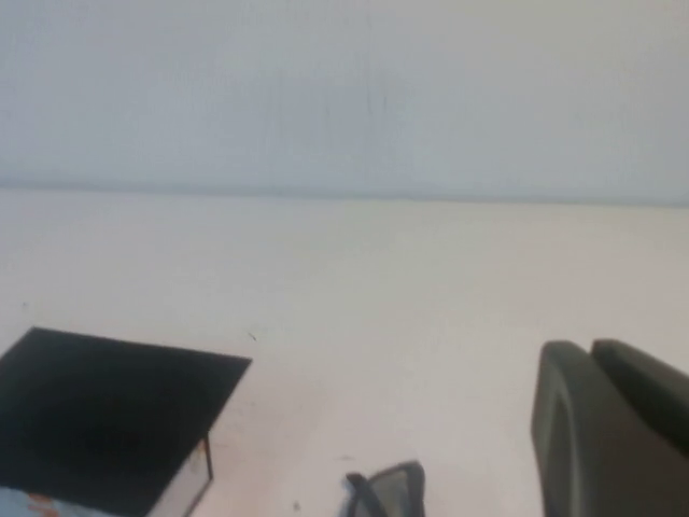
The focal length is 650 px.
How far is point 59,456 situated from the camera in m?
0.362

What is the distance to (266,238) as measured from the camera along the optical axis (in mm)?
684

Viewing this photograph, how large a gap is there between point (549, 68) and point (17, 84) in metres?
0.579

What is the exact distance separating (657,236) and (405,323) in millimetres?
297

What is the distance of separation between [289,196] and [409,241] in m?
0.177

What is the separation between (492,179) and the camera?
2.314ft

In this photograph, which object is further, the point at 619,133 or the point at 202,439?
the point at 619,133

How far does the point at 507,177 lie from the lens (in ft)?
2.302

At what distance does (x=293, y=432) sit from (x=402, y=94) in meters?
0.388

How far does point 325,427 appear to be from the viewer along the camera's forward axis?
1.433 ft

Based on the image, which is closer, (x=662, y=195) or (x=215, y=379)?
(x=215, y=379)

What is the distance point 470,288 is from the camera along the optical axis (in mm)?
585

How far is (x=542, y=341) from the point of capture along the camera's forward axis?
1.670 ft

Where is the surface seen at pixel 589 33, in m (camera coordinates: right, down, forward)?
(0.230, -0.223, 0.615)

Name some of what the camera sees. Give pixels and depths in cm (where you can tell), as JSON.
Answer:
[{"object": "case", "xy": [109, 414], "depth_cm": 38.9}, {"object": "glasses", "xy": [388, 490]}, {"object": "pale wall", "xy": [345, 87], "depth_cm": 68.1}]

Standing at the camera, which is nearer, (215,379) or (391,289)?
(215,379)

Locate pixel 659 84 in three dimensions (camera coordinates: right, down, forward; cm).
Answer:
(30.2, -17.9, 62.7)

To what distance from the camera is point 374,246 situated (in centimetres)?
66.2
